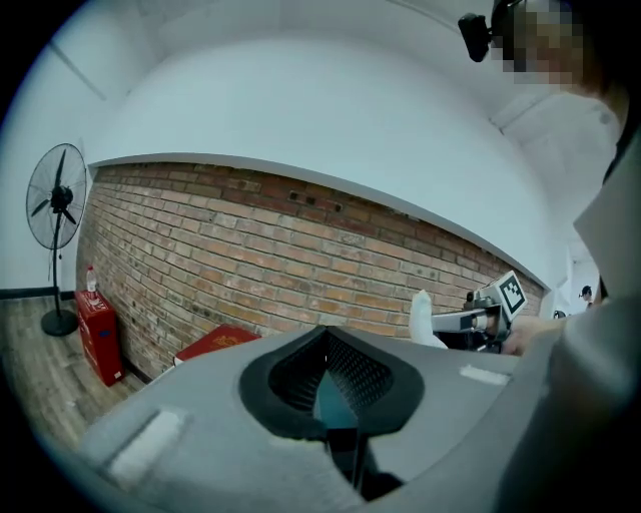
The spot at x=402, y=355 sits 5.6 centimeters from the camera.
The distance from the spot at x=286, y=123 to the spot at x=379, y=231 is 58.9 centimeters.
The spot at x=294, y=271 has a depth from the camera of 59.0 centimeters.
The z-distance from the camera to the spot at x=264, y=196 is 59.8 centimeters.
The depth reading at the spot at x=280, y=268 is 58.6 centimeters.
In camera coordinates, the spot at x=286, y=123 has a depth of 47.7 centimeters.
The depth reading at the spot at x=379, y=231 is 63.0 centimeters.
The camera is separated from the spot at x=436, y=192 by 51.3 centimeters.
